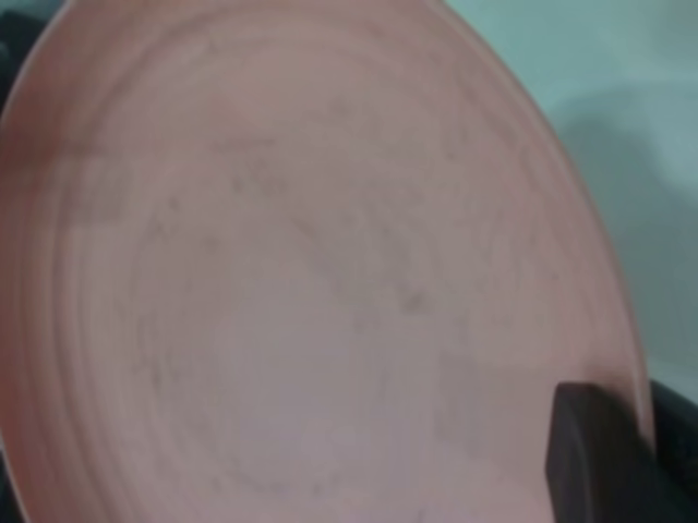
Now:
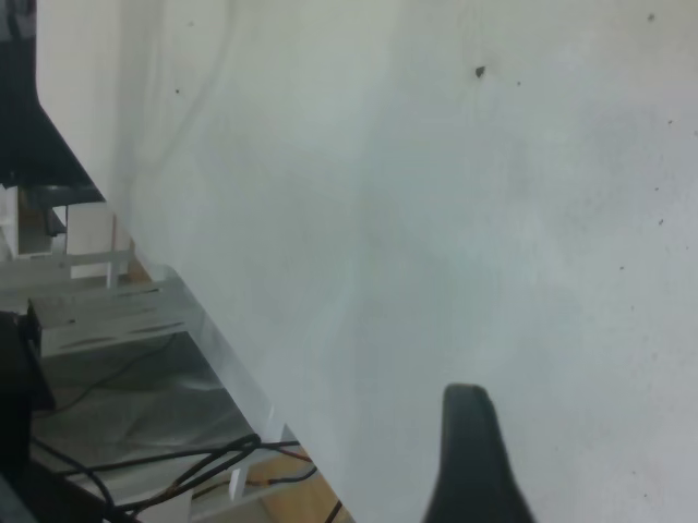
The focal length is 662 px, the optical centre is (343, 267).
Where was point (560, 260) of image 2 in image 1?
out of view
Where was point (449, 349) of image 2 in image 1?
out of view
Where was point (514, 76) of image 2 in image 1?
out of view
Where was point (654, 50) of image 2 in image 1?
out of view
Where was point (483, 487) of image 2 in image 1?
on the gripper
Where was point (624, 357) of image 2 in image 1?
out of view
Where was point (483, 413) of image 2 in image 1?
on the gripper
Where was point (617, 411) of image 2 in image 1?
out of view
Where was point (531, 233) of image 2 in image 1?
out of view
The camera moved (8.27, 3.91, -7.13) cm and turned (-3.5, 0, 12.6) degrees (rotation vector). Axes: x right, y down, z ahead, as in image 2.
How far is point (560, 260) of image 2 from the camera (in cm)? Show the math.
Match in image 1: out of view, so can't triangulate
Depth by eye ≈ 23.3 cm
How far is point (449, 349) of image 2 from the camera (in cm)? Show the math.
Match in image 1: out of view, so can't triangulate
Depth by eye ≈ 28.1 cm
